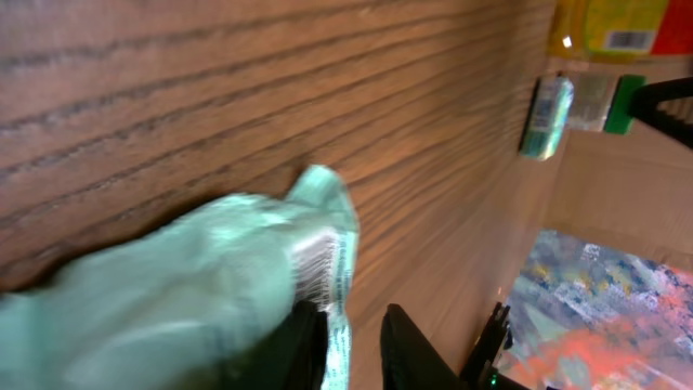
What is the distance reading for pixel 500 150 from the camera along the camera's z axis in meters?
0.29

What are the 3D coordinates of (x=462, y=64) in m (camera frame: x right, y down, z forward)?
(0.057, -0.065, 0.174)

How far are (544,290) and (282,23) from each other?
3.629ft

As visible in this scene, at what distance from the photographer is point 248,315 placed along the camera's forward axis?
0.07m

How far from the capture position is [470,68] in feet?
0.60

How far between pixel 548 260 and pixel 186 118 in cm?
106.3

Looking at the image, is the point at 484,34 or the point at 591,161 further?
the point at 591,161

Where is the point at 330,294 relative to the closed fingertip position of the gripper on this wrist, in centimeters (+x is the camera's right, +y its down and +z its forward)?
(-0.4, -0.7, 0.0)

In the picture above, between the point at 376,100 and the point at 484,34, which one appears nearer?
the point at 376,100

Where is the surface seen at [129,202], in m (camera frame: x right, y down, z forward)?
(-0.040, 0.001, 0.064)

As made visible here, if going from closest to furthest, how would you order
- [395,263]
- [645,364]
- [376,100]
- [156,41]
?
[156,41] → [376,100] → [395,263] → [645,364]

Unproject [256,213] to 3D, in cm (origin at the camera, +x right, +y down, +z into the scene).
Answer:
(-2.0, 0.4, 7.8)

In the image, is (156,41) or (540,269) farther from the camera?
(540,269)

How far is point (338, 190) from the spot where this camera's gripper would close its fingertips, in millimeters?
36

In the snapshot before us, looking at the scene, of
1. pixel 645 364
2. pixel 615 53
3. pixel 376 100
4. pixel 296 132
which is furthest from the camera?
pixel 645 364

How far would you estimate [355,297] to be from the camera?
149 mm

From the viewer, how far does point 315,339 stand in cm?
8.2

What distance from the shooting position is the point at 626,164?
76.3 centimetres

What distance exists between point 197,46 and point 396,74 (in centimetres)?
7.7

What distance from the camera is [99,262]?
0.06 meters

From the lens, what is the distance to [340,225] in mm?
93

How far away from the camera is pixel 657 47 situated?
0.950 feet

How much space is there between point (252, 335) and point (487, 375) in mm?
475

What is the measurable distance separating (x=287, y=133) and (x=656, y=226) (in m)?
0.97

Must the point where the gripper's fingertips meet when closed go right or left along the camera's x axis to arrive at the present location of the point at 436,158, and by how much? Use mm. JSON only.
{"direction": "right", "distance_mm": 46}

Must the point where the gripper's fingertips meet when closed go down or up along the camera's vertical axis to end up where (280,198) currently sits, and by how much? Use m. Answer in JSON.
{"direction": "up", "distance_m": 0.033}

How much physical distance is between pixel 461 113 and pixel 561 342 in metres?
1.08
